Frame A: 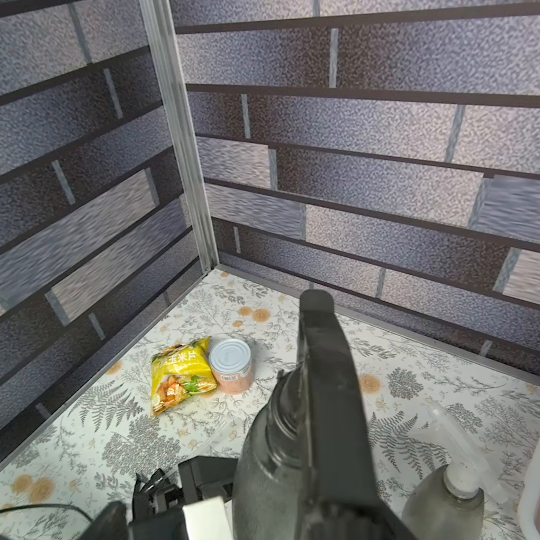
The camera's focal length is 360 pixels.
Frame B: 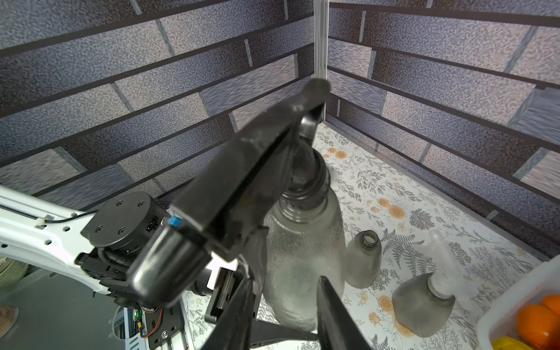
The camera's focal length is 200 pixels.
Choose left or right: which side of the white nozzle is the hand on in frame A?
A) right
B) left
B)
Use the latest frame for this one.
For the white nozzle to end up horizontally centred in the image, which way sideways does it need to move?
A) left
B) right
A)
